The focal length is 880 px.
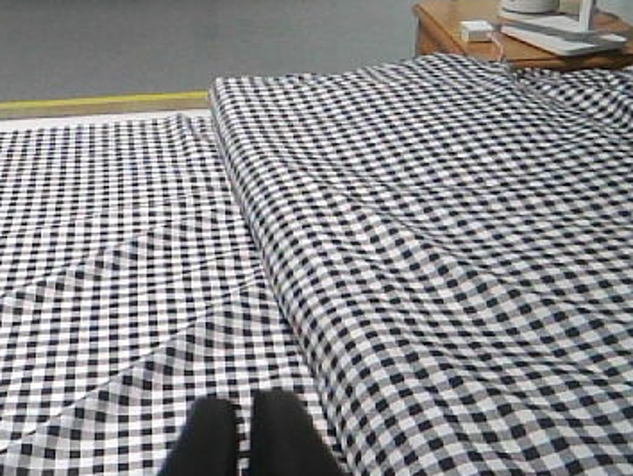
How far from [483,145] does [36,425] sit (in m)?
0.648

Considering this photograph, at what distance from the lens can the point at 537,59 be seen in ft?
5.665

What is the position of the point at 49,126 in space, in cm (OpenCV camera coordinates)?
(-44.0, -18.4, 142.8)

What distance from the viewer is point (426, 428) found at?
2.174ft

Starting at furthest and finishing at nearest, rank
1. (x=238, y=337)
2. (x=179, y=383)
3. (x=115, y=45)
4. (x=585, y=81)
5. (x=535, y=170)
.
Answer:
1. (x=115, y=45)
2. (x=585, y=81)
3. (x=535, y=170)
4. (x=238, y=337)
5. (x=179, y=383)

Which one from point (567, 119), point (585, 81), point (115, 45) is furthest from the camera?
point (115, 45)

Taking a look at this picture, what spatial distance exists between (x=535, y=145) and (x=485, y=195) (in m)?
0.152

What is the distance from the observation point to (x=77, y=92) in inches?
121.38

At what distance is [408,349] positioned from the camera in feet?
2.457

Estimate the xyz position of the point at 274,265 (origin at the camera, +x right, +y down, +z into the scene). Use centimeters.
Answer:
(-4.6, 3.1, 96.2)

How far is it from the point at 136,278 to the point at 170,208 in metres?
0.178

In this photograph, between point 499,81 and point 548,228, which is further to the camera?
point 499,81

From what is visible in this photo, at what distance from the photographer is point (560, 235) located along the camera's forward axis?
36.28 inches

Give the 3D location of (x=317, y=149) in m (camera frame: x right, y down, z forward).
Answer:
(0.001, -0.116, 1.160)

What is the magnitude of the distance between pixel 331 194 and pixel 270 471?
93.2 cm

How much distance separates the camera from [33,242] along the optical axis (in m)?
1.074

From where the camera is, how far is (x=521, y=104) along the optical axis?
1.236 metres

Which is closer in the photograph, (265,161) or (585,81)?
(265,161)

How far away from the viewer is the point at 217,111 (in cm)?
132.7

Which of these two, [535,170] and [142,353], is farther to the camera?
[535,170]

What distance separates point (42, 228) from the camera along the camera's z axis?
110.9cm

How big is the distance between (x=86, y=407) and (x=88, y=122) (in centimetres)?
76.0

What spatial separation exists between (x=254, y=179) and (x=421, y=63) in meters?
0.457
